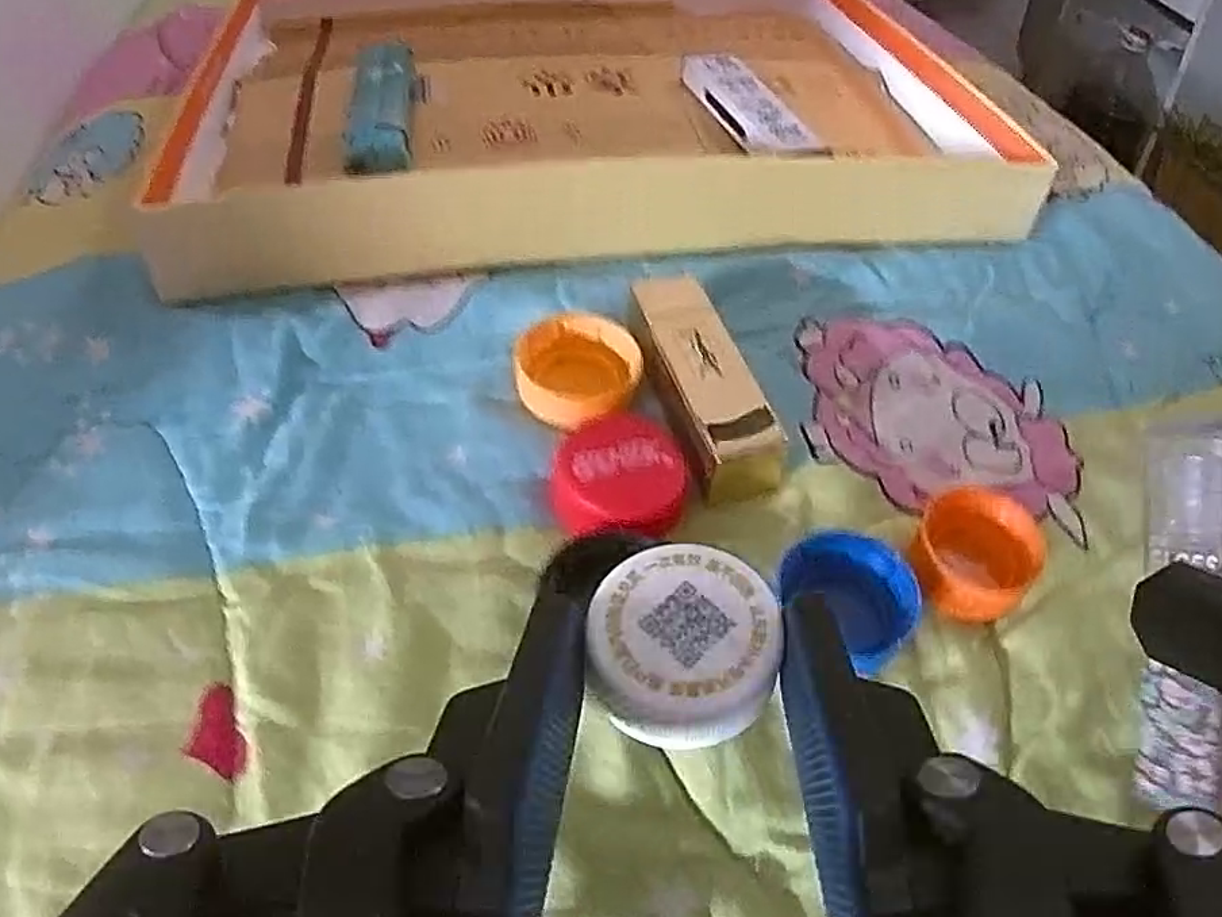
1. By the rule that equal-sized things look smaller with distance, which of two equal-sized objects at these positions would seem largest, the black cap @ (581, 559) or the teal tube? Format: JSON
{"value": "the black cap"}
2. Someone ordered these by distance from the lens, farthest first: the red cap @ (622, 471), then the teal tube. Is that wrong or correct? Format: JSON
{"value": "wrong"}
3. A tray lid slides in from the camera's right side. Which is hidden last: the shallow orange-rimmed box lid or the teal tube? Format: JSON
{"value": "the teal tube"}
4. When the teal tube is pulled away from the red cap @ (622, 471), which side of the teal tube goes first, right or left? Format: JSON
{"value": "left"}
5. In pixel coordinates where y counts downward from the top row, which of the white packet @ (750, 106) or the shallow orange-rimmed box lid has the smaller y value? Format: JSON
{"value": "the white packet"}
